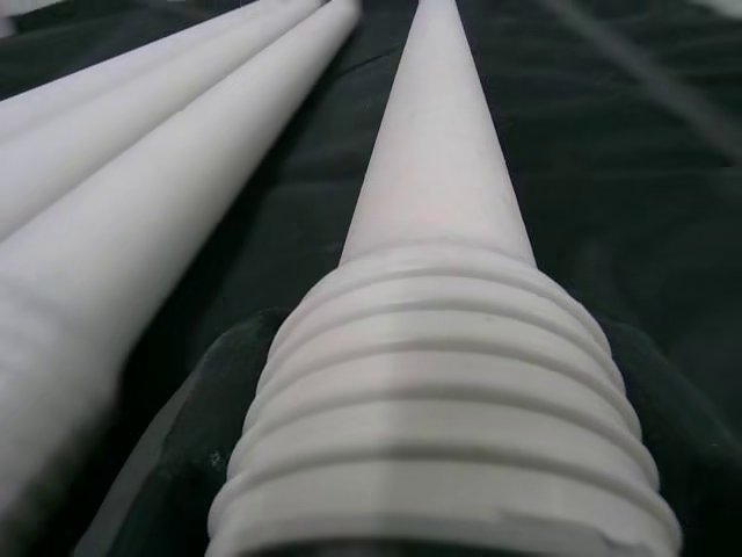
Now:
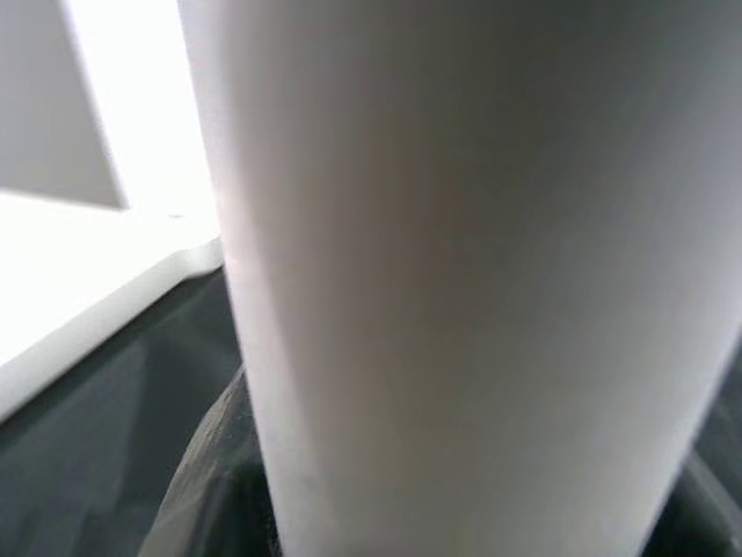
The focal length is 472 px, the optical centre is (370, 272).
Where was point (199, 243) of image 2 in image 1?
out of view
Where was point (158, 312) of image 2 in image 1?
out of view
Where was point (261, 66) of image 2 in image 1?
out of view
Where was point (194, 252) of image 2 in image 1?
out of view
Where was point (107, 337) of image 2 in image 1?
out of view
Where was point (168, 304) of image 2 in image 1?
out of view
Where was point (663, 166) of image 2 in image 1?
out of view
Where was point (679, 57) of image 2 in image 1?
out of view
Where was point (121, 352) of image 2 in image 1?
out of view
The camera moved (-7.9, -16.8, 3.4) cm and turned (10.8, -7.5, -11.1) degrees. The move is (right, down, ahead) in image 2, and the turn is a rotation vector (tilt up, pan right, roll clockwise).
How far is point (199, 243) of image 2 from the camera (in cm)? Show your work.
Match in image 1: out of view, so can't triangulate
Estimated depth ≈ 42.0 cm
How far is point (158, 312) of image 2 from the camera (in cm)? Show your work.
Match in image 1: out of view, so can't triangulate
Estimated depth ≈ 36.6 cm
